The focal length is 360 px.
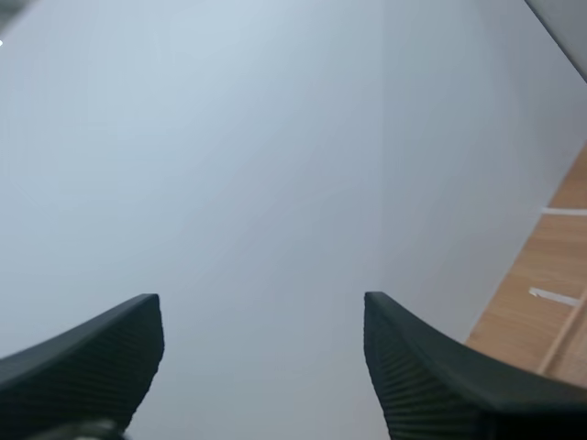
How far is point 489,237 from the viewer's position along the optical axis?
0.647 metres

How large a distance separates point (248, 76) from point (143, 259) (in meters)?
0.253

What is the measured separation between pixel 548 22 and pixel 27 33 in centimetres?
78.8

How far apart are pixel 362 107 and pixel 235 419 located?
48.1 centimetres

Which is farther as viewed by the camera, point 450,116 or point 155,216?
point 450,116

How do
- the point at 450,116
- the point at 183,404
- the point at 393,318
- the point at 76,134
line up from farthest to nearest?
the point at 450,116
the point at 183,404
the point at 76,134
the point at 393,318

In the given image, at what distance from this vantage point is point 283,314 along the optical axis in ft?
1.673

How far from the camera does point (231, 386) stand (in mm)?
492

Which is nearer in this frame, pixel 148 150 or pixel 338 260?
pixel 148 150

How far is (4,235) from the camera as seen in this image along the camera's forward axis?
35.7 cm

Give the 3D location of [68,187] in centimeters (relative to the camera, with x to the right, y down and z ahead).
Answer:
(-24.6, -3.4, 37.5)

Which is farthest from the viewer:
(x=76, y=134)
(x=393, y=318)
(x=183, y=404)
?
(x=183, y=404)

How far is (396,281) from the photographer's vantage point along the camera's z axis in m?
0.583

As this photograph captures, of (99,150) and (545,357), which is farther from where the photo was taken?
(545,357)

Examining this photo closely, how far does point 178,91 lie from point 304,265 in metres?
0.278

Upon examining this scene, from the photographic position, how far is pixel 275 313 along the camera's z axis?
50.4 centimetres

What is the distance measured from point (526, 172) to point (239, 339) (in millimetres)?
594

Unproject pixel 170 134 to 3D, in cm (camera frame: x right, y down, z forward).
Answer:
(-14.9, -9.7, 40.8)

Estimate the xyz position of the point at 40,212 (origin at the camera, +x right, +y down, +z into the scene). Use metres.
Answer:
(-0.270, -0.007, 0.367)

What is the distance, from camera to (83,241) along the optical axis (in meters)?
0.386

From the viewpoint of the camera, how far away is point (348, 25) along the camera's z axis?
1.594 feet

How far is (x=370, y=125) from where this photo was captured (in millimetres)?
524

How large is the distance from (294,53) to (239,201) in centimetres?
20.3
